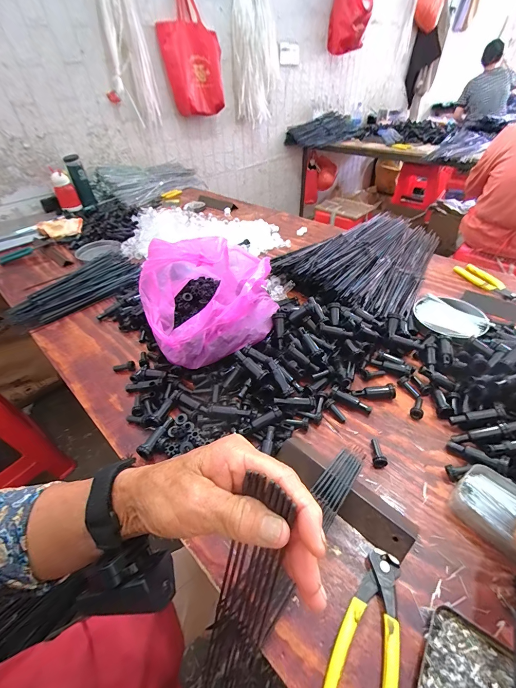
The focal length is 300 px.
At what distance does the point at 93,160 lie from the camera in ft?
4.74

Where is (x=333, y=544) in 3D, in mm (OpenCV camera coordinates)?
(87, 229, 343)

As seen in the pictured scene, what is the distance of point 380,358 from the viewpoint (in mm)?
532

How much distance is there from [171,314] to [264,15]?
196.0 cm

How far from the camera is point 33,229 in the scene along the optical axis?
39.87 inches

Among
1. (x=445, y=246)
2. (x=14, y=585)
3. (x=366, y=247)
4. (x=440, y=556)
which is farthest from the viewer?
(x=445, y=246)

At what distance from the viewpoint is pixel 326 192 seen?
7.990ft

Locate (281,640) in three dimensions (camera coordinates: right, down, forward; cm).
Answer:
(2.2, 28.3, 28.6)

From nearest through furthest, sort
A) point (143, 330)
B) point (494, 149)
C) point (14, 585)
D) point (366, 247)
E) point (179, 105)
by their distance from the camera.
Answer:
point (14, 585) < point (143, 330) < point (366, 247) < point (494, 149) < point (179, 105)

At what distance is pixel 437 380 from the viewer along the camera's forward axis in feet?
1.60

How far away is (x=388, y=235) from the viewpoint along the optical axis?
0.88 m

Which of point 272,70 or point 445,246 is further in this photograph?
point 445,246

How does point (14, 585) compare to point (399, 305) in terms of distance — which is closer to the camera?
point (14, 585)

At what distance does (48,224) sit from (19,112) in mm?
497

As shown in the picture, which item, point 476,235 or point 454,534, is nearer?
point 454,534

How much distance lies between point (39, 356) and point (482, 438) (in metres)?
1.52

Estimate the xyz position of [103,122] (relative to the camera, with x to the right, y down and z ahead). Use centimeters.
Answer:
(-77.0, -110.2, 149.2)

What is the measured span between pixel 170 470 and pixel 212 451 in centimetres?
3.2

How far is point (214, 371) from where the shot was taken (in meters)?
0.52

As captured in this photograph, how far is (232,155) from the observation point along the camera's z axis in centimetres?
193.1

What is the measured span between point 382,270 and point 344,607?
0.65 metres

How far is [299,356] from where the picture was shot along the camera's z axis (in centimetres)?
49.8

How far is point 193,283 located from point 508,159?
1315 mm
